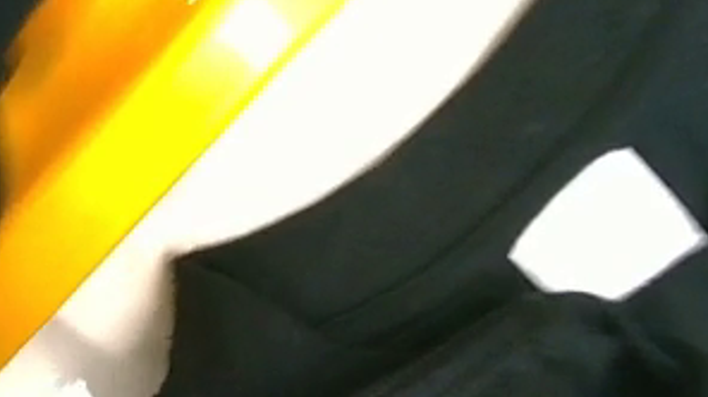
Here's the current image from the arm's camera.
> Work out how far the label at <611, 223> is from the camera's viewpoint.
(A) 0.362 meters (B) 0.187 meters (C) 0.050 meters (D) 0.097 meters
(B) 0.187 meters
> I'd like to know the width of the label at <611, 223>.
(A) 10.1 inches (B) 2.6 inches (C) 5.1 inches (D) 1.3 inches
(D) 1.3 inches
